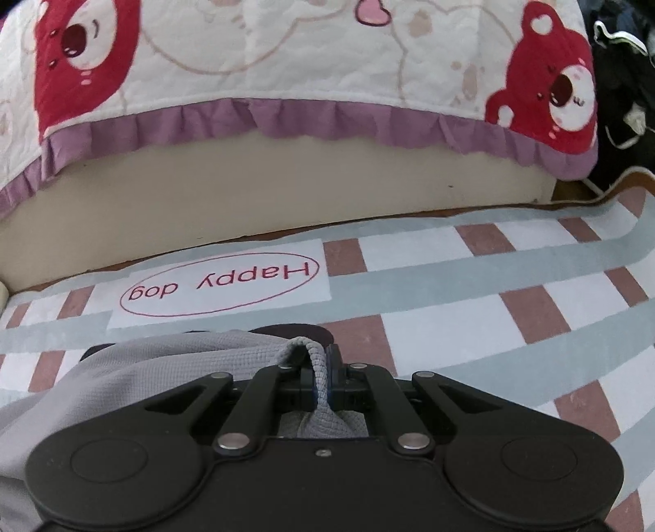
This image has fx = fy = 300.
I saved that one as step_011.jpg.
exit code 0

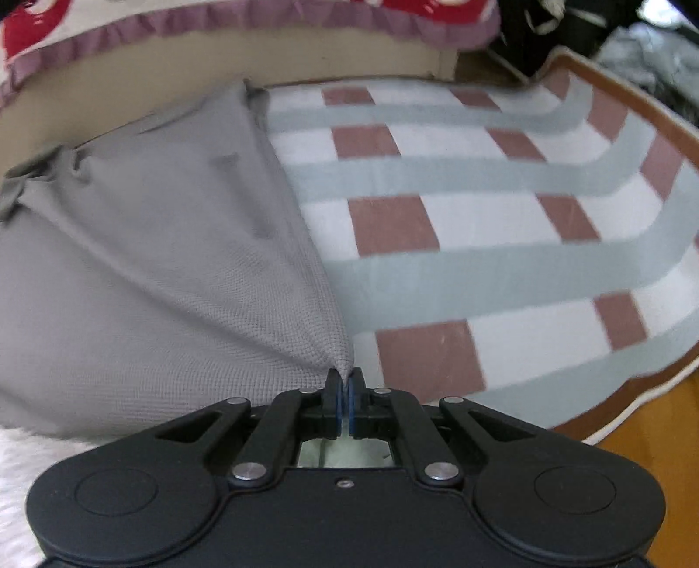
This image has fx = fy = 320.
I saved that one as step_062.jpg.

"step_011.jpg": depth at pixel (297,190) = 376 millimeters
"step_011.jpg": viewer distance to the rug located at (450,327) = 278 millimeters
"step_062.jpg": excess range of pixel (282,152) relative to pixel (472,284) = 86 millimeters
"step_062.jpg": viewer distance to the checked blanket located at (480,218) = 282 millimeters
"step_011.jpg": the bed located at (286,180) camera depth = 364 millimeters
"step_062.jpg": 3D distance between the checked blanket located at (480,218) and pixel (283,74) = 383 millimeters
